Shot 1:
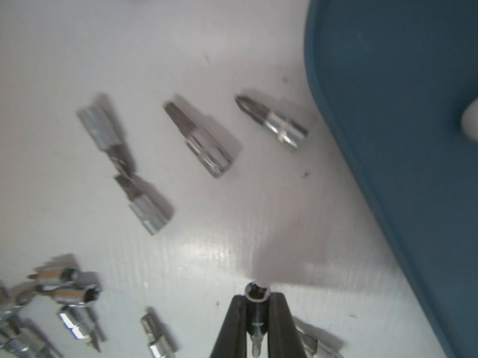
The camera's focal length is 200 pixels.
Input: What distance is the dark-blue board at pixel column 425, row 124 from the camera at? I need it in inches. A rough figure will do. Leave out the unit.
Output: 3
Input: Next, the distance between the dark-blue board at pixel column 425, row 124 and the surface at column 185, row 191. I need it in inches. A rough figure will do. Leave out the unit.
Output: 4
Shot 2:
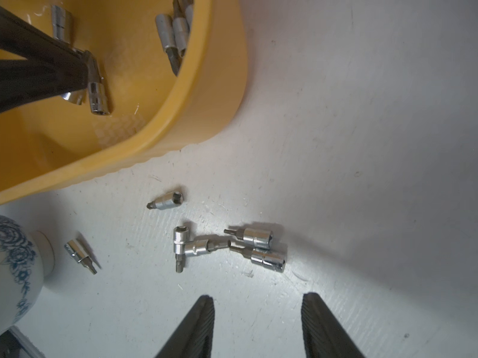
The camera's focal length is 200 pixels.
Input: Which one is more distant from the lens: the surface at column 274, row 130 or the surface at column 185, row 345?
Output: surface at column 274, row 130
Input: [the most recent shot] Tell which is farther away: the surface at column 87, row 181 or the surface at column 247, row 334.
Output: surface at column 87, row 181
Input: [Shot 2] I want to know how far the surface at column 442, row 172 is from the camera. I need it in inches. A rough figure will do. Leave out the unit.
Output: 4
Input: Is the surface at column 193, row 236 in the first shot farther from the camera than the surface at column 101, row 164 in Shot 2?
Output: yes
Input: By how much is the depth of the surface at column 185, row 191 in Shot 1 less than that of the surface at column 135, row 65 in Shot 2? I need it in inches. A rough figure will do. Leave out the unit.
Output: 2
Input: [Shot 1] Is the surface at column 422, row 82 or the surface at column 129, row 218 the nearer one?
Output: surface at column 422, row 82
